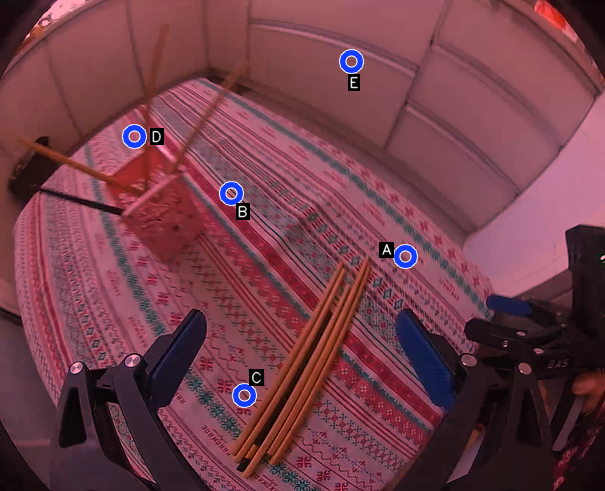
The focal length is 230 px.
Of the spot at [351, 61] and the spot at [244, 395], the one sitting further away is the spot at [351, 61].
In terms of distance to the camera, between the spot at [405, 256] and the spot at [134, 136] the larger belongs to the spot at [134, 136].
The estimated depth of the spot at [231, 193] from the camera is 0.302 m.
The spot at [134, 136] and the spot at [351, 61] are 0.639 m apart.
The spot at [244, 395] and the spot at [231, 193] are 0.249 m apart.
